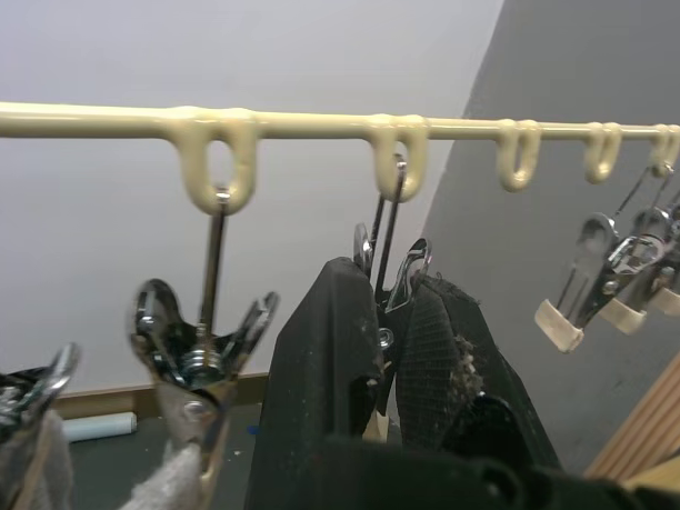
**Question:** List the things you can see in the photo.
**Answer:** I can see a cream-coloured rail with loops, metal clips, black gripper fingers, some pale cloth and a white cylindrical object.

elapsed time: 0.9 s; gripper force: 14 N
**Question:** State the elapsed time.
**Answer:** The elapsed time is 0.9 s.

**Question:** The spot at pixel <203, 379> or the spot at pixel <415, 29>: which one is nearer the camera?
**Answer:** The spot at pixel <203, 379> is closer.

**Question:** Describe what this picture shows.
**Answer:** Metal clips hang from a cream rail with loops, while a black two-fingered gripper reaches up towards one of them in front of pale and grey walls.

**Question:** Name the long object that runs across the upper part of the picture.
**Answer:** It is a cream-coloured rail with loops along its underside.

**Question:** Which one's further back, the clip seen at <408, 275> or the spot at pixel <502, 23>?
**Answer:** Farther: the spot at pixel <502, 23>

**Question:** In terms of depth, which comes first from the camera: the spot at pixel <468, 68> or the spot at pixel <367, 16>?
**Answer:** That would be the spot at pixel <367, 16>.

